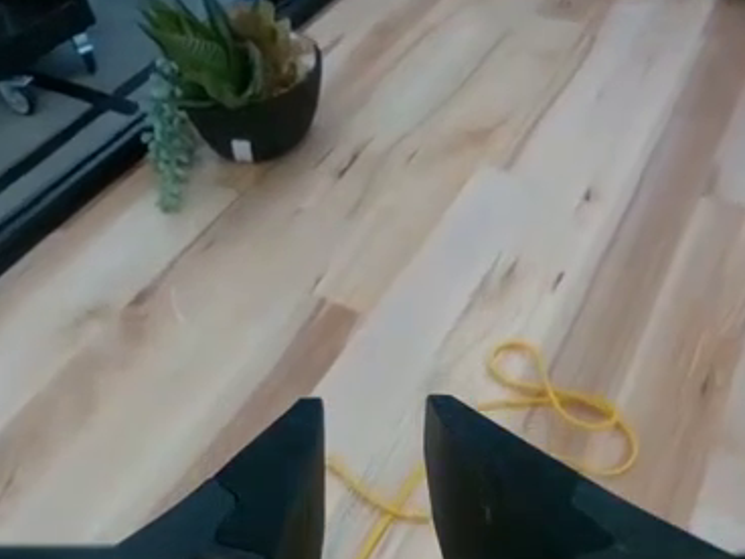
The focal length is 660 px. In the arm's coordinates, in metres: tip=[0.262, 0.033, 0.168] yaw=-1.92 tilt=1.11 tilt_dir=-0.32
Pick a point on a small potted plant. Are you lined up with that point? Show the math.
Small potted plant: at (237, 69)
Spot straight below the gripper: below the picture
Error right in the picture ≈ -0.067 m
Error up in the picture ≈ 0.326 m
Picture right, in the arm's axes = (cos(yaw), sin(yaw)) = (cos(-1.92), sin(-1.92)) = (-0.342, -0.940)
Picture up, in the arm's axes = (-sin(yaw), cos(yaw)) = (0.940, -0.342)
Move = error right × picture right + error up × picture up = -0.067 × (-0.342, -0.940) + 0.326 × (0.940, -0.342) = (0.329, -0.049) m
Target = tip + move = (0.262, 0.033) + (0.329, -0.049) = (0.591, -0.016) m
Distance to move = √(0.329² + (-0.049)²) = 0.333 m
Lined up (within 0.02 m)? 0.333 ≥ 0.02, so no
